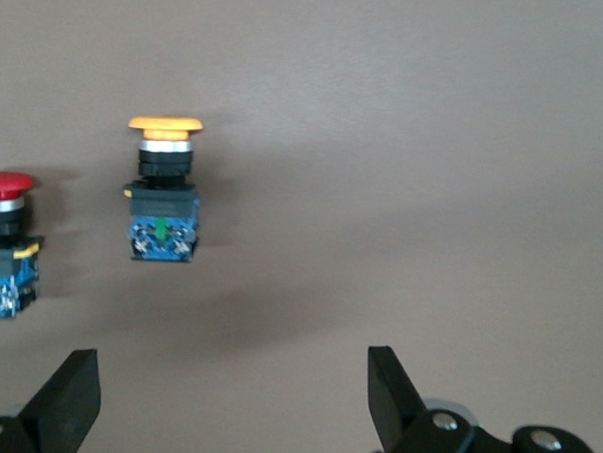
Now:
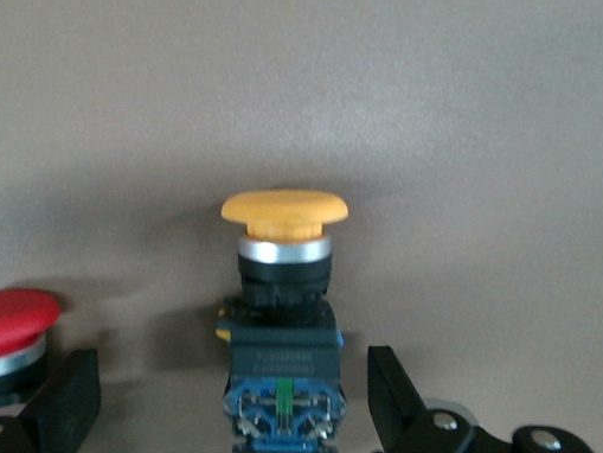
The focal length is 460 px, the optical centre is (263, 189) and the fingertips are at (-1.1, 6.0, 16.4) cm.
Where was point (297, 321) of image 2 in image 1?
[170, 187]
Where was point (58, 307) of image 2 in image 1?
[33, 182]
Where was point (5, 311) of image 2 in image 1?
[2, 178]
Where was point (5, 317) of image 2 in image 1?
[2, 180]
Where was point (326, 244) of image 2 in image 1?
[190, 144]
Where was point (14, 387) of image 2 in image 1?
[9, 220]
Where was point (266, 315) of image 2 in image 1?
[152, 182]
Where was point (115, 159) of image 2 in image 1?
[69, 92]
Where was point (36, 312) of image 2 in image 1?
[20, 180]
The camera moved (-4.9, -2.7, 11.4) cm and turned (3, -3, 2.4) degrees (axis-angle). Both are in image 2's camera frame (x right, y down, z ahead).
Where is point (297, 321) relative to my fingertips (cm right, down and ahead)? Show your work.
Match in image 1: (170, 187)
Lens distortion: small
With the camera's turn undone = (170, 187) rotated by (-3, 3, -2.4) degrees = (195, 214)
Parallax in y = 214 - 321 = -107 px
Pixels from centre = 214 - 189 = 25 px
Depth = (focal length * move down - pixels from centre * move ahead) / parallax = (460 * (-2.7) - 25 * 11.4) / (-107) = (-1242 - 285) / (-107) = -1527 / (-107) = 14.3 cm
Right of the camera = (x - centre x) * depth / focal length = (297 - 263) * 14.3 / 460 = 1.1 cm
Down from the camera = (y - centre y) * depth / focal length = (321 - 189) * 14.3 / 460 = 4.1 cm
From the fingertips = (right, down, depth) - fingertips = (1.1, 4.1, 14.3) - (-1.1, 6.0, 16.4) = (2.2, -1.9, -2.1) cm
Between the fingers? no
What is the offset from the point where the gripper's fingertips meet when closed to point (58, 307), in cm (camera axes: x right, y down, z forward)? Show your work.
Match in image 1: (33, 182)
Lens distortion: small
With the camera's turn undone = (33, 182) rotated by (-3, 3, -2.4) degrees = (63, 215)
Parallax in y = 215 - 307 = -92 px
Pixels from centre = 215 - 189 = 26 px
Depth = (focal length * move down - pixels from centre * move ahead) / parallax = (460 * (-2.7) - 26 * 11.4) / (-92) = (-1242 - 296.4) / (-92) = -1538.4 / (-92) = 16.7 cm
Right of the camera = (x - centre x) * depth / focal length = (58 - 263) * 16.7 / 460 = -7.4 cm
Down from the camera = (y - centre y) * depth / focal length = (307 - 189) * 16.7 / 460 = 4.3 cm
From the fingertips = (right, down, depth) - fingertips = (-7.4, 4.3, 16.7) - (-1.1, 6.0, 16.4) = (-6.3, -1.7, 0.3) cm
Between the fingers? no
